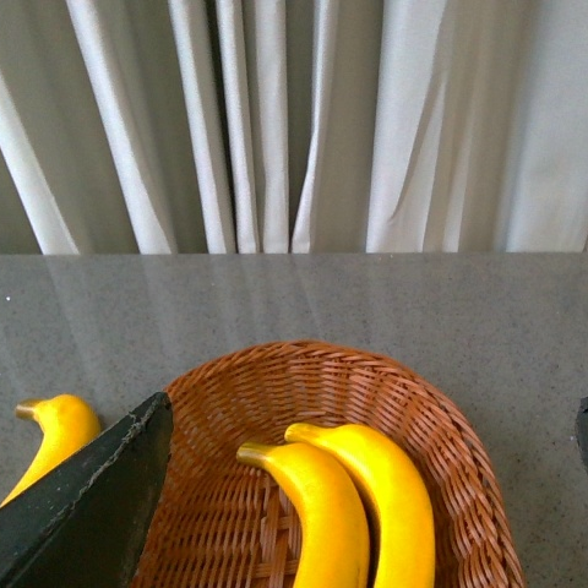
State the distance between the gripper fingertips and the banana basket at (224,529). I need it in inches. Just the number. 10.4
